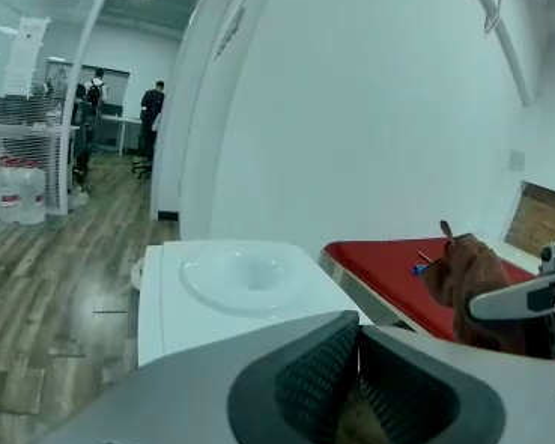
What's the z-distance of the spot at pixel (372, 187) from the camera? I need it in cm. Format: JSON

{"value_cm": 75.7}

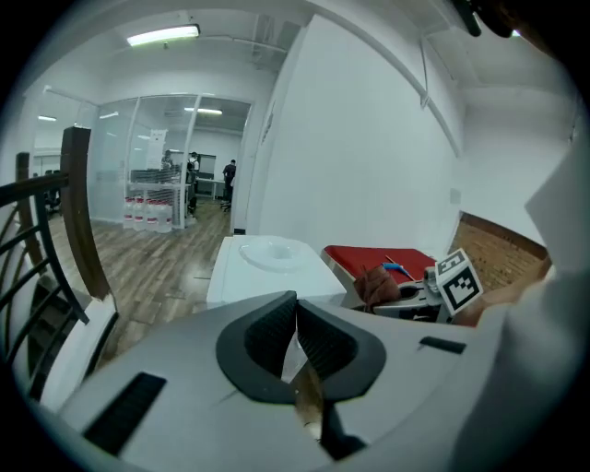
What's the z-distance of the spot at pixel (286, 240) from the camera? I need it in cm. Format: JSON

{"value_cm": 42.5}

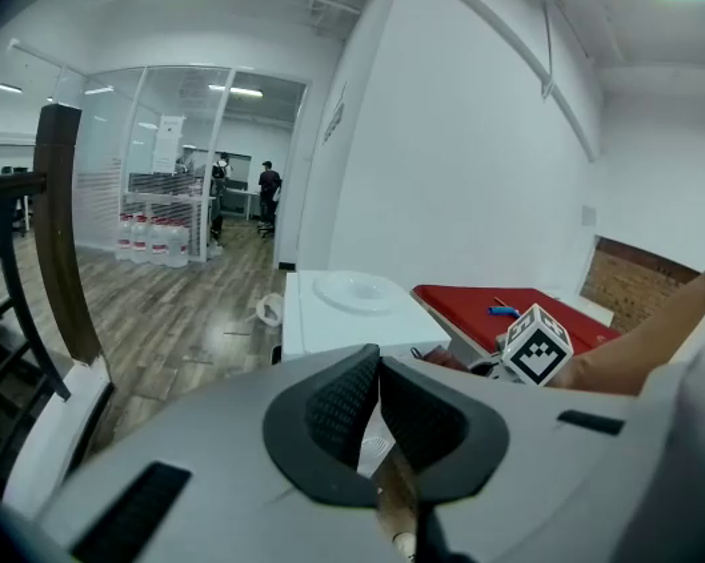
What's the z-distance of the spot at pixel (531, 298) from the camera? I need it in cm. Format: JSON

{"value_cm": 92.9}

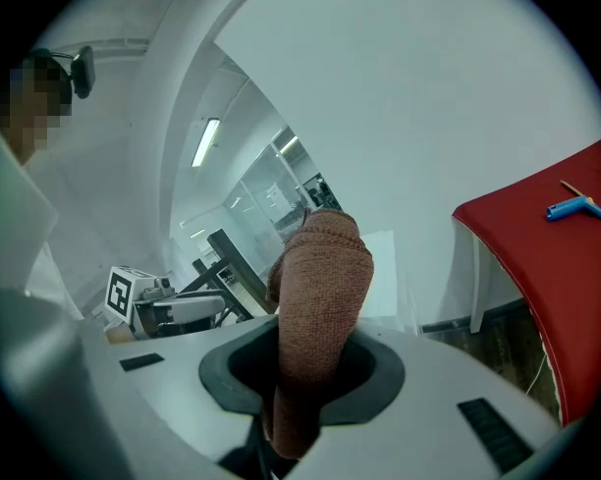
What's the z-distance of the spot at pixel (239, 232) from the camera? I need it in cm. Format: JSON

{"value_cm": 432.3}

